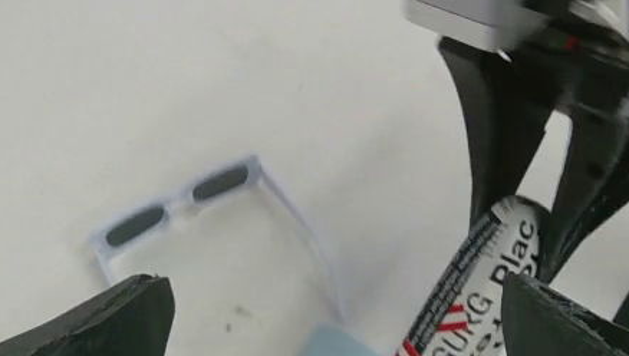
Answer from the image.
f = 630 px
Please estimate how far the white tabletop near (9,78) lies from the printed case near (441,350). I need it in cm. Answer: Looks like 47.2cm.
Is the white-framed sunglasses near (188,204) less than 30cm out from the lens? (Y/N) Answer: N
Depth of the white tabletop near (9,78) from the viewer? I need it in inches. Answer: 22.5in from the camera.
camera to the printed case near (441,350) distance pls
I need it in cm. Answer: Close to 27.7cm.
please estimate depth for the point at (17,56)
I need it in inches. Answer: 23.0in from the camera.
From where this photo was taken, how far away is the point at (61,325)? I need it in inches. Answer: I'd estimate 4.2in.
